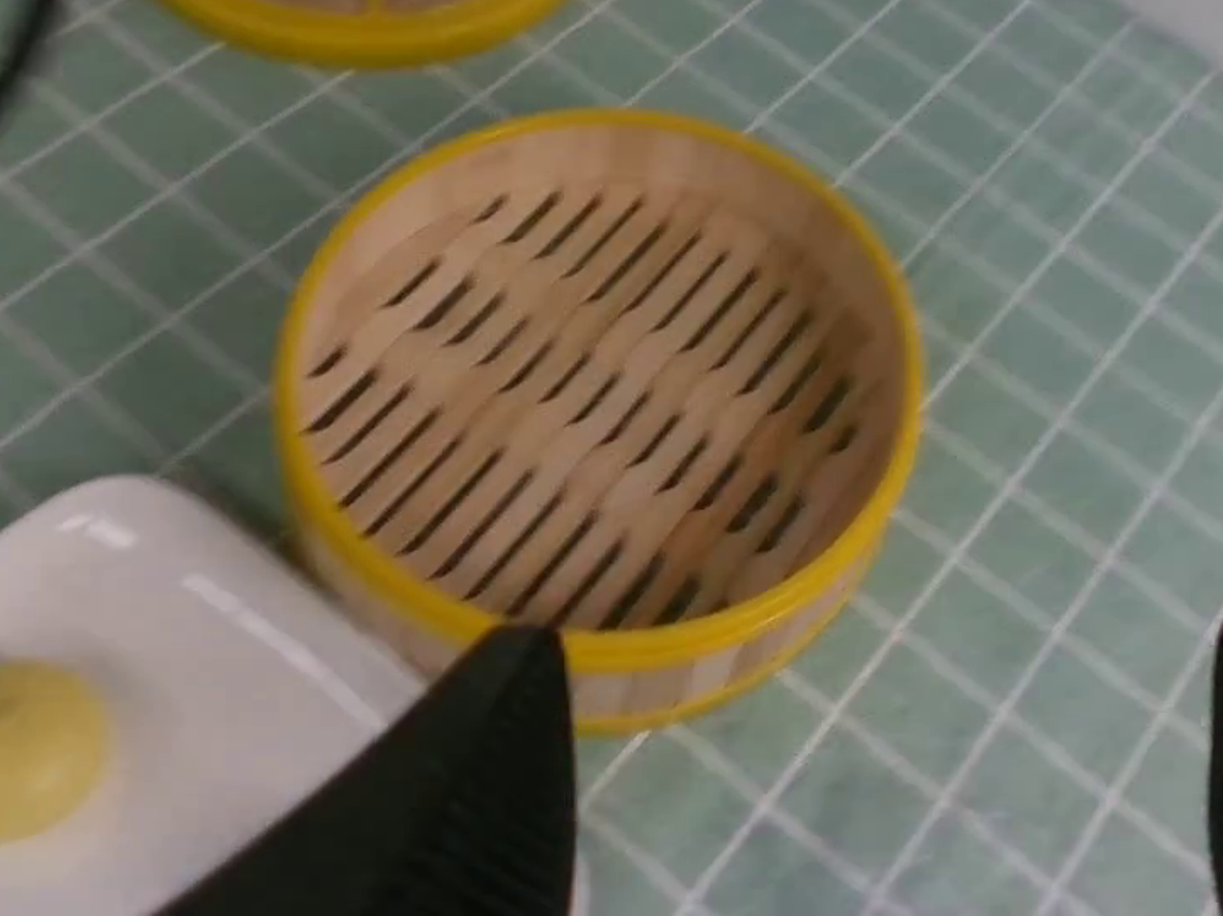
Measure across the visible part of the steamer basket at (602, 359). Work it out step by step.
Real size ~ 21.7 cm
Edges: (296, 294), (886, 516)
Size in pixels = sqrt((886 - 296)**2 + (516 - 294)**2) = 630 px
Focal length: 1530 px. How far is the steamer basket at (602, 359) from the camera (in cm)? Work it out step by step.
Depth = focal length * real size / size in pixels = 1530 * 21.7 / 630 = 52.7 cm
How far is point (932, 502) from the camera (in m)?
0.610
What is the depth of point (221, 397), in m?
0.575
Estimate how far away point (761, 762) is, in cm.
53.5
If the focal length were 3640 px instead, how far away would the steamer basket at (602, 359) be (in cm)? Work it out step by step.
Depth = focal length * real size / size in pixels = 3640 * 21.7 / 630 = 125.4 cm
